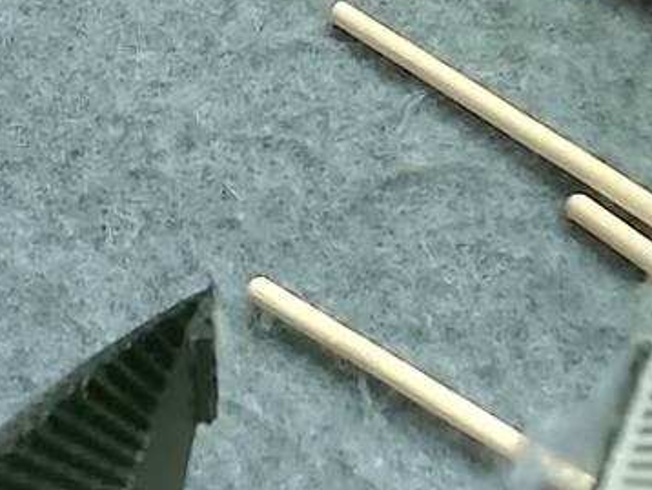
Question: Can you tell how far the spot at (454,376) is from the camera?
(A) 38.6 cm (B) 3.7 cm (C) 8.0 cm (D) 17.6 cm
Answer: D

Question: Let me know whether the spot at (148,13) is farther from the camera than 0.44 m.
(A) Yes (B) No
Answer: B

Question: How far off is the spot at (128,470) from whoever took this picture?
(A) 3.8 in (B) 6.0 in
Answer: A

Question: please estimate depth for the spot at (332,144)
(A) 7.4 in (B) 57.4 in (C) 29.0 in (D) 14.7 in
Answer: A

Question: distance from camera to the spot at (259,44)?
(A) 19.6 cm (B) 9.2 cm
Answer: A

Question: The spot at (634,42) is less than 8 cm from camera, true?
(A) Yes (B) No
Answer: B

